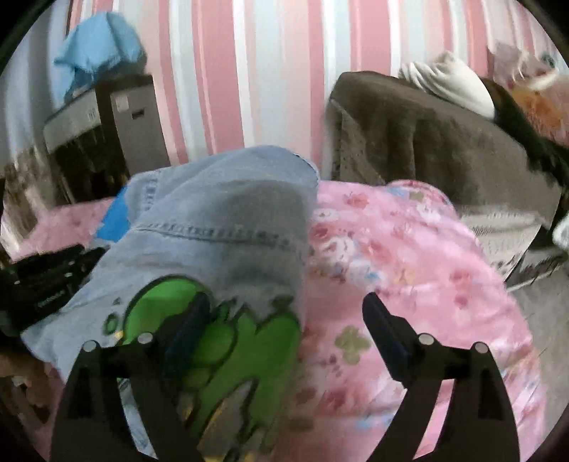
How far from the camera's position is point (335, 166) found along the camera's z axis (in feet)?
2.570

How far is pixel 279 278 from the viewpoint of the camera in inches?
4.95

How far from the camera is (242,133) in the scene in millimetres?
736

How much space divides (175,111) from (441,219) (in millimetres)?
877

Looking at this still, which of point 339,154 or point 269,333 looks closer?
point 269,333

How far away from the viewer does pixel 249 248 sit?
0.138 meters

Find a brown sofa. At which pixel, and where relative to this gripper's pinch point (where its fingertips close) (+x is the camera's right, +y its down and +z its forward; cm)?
(426, 141), offset (23.3, -18.7, 15.2)

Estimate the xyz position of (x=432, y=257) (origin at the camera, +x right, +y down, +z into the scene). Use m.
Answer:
(0.166, 0.027, 0.205)

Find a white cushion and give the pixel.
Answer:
[452,82]

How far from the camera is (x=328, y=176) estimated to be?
0.844 m

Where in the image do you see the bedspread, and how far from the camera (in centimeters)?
(408, 267), 19.8 centimeters

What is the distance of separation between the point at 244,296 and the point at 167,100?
856mm

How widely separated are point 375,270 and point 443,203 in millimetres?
212

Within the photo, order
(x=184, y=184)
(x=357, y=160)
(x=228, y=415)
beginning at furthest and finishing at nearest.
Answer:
(x=357, y=160) → (x=184, y=184) → (x=228, y=415)

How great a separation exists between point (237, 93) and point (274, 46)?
214 mm

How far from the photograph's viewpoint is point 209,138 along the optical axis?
745 millimetres

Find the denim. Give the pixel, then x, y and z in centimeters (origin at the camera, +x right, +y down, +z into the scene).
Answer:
[221, 213], at (-4.7, -1.5, 15.7)

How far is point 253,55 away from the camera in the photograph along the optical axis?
1.780ft

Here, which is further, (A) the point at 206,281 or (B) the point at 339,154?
(B) the point at 339,154

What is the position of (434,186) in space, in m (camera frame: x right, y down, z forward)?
(0.264, -0.083, 0.315)

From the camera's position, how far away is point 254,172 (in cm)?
19.4
